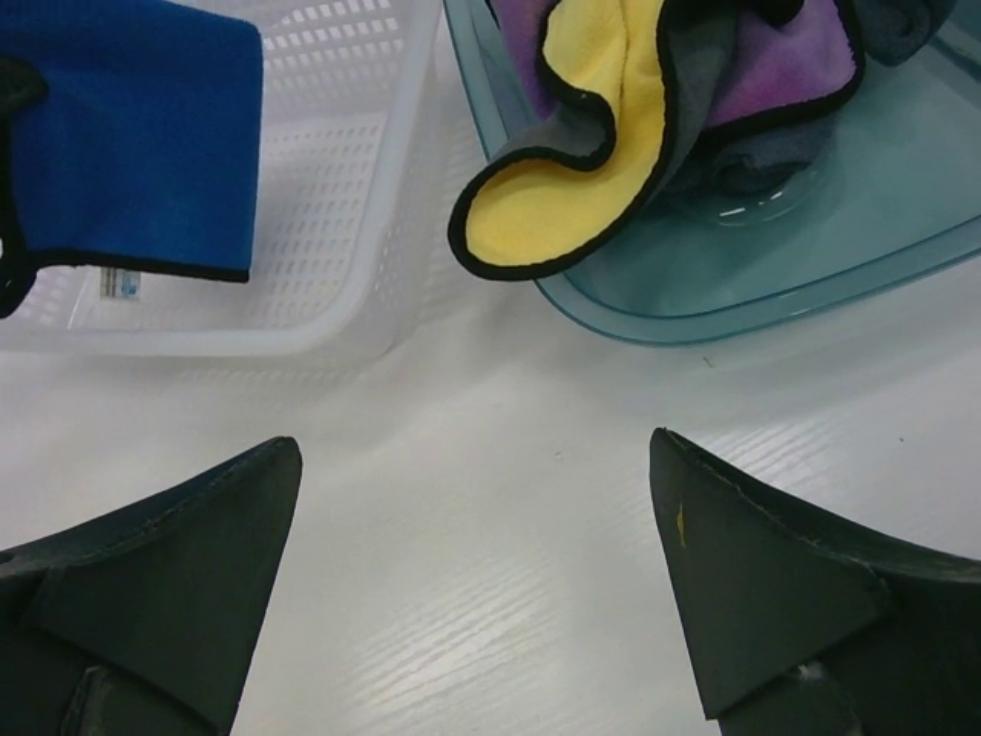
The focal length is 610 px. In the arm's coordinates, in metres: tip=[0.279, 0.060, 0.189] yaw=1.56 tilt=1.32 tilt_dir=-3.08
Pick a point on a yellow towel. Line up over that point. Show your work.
Yellow towel: at (532, 215)
Where the gripper would land: (590, 549)
Error right in the image ~ 0.000 m
Error up in the image ~ 0.137 m
Image right, in the arm's axes = (cos(yaw), sin(yaw)) = (cos(1.56), sin(1.56)) = (0.011, 1.000)
Image up, in the arm's axes = (-sin(yaw), cos(yaw)) = (-1.000, 0.011)
Move = error right * image right + error up * image up = 0.000 * (0.011, 1.000) + 0.137 * (-1.000, 0.011) = (-0.137, 0.002) m
Goal = tip + move = (0.279, 0.060) + (-0.137, 0.002) = (0.142, 0.062) m
Distance to move = sqrt((-0.137)**2 + 0.002**2) = 0.137 m
Lined up before moving (within 0.02 m)? 0.137 >= 0.02, so no
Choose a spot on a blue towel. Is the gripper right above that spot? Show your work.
Blue towel: at (131, 169)
Where the gripper would land: (590, 549)
Error right in the image ~ -0.210 m
Error up in the image ~ 0.193 m
Image right, in the arm's axes = (cos(yaw), sin(yaw)) = (cos(1.56), sin(1.56)) = (0.011, 1.000)
Image up, in the arm's axes = (-sin(yaw), cos(yaw)) = (-1.000, 0.011)
Move = error right * image right + error up * image up = -0.210 * (0.011, 1.000) + 0.193 * (-1.000, 0.011) = (-0.195, -0.208) m
Goal = tip + move = (0.279, 0.060) + (-0.195, -0.208) = (0.084, -0.148) m
Distance to move = sqrt((-0.195)**2 + (-0.208)**2) = 0.285 m
Lined up (within 0.02 m)? 0.285 >= 0.02, so no
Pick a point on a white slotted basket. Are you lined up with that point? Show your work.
White slotted basket: at (348, 192)
Where the gripper would land: (590, 549)
Error right in the image ~ -0.145 m
Error up in the image ~ 0.245 m
Image right, in the arm's axes = (cos(yaw), sin(yaw)) = (cos(1.56), sin(1.56)) = (0.011, 1.000)
Image up, in the arm's axes = (-sin(yaw), cos(yaw)) = (-1.000, 0.011)
Move = error right * image right + error up * image up = -0.145 * (0.011, 1.000) + 0.245 * (-1.000, 0.011) = (-0.247, -0.142) m
Goal = tip + move = (0.279, 0.060) + (-0.247, -0.142) = (0.032, -0.082) m
Distance to move = sqrt((-0.247)**2 + (-0.142)**2) = 0.285 m
Lined up (within 0.02 m)? 0.285 >= 0.02, so no
